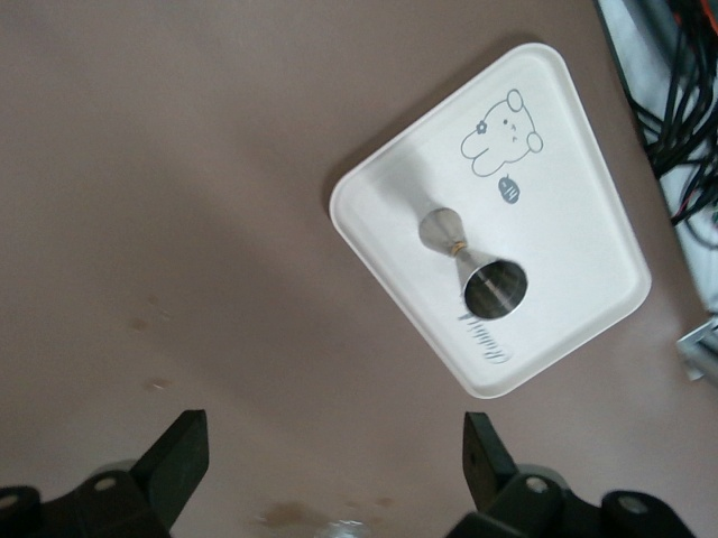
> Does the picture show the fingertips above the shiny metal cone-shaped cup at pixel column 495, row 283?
no
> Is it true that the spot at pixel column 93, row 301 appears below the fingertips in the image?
no
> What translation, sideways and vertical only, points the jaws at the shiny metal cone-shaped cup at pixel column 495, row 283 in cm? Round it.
right: 10 cm, up: 4 cm
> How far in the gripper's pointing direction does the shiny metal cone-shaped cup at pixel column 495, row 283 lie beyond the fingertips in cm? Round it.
14 cm
